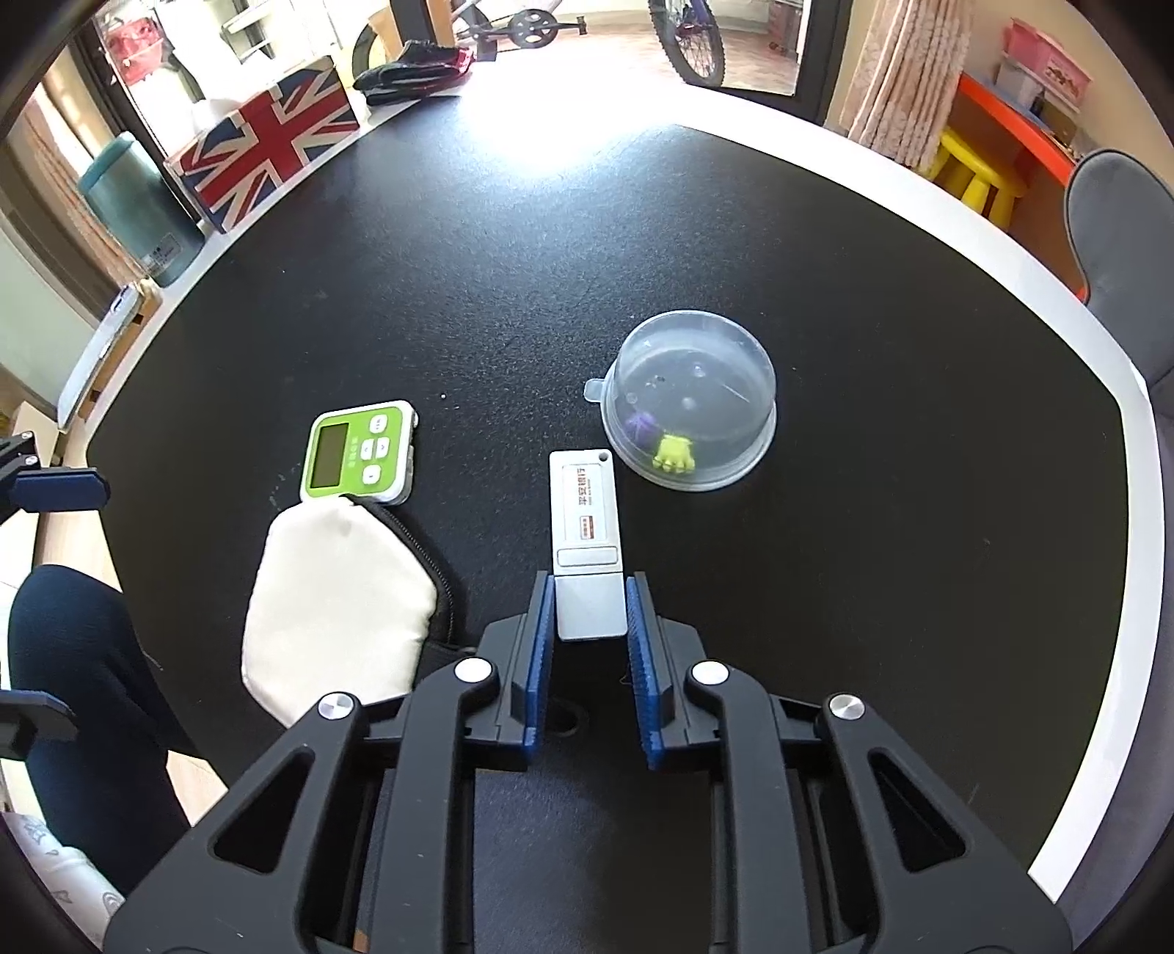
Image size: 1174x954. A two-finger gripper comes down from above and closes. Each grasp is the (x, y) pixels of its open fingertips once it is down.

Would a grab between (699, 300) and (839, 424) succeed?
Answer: No

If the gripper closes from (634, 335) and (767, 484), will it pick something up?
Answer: Yes

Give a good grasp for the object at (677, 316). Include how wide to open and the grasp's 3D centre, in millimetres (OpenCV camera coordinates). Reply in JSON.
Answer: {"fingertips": [[580, 379], [803, 441]], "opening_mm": 79, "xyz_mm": [35, -23, 145]}

